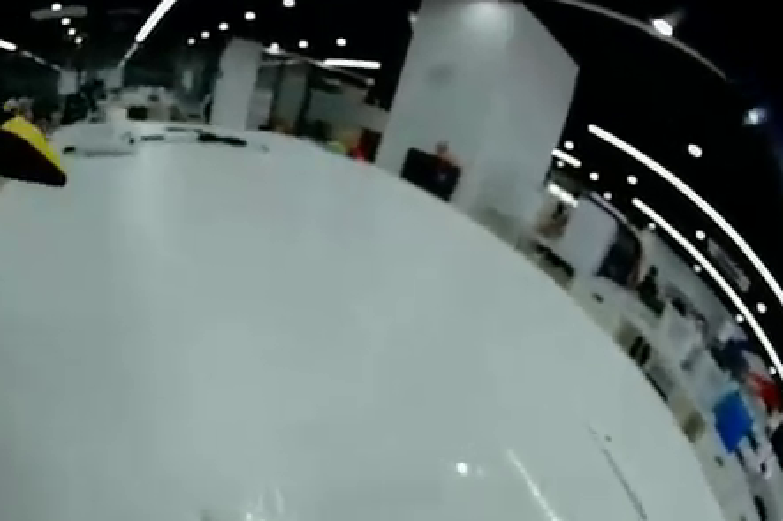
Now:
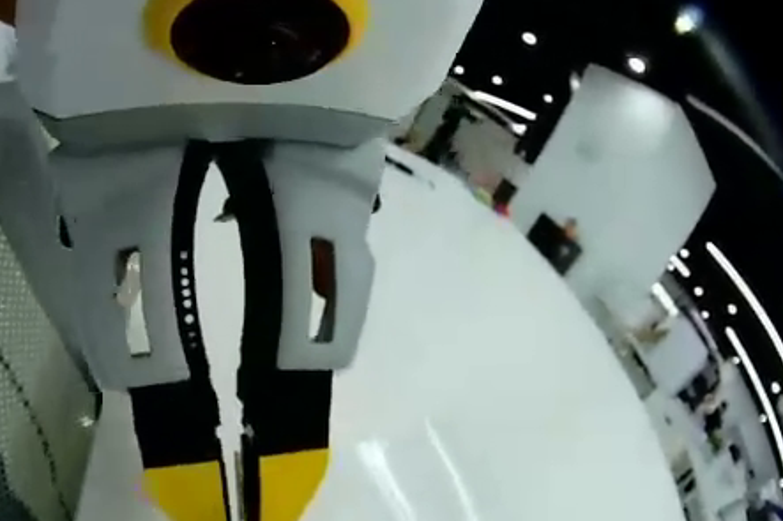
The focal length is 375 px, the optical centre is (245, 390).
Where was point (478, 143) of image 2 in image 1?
[336, 109]
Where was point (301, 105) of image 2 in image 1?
moved
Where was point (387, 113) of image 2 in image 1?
moved
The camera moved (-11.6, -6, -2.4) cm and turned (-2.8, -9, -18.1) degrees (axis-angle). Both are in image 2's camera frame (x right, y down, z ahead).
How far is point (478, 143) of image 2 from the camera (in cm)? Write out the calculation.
Match in image 1: (336, 109)
Lens distortion: too large to triangulate
Estimated depth ≈ 337.5 cm
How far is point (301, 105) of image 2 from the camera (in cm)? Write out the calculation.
Match in image 1: it moved, so can't triangulate
Estimated depth ≈ 5.5 cm
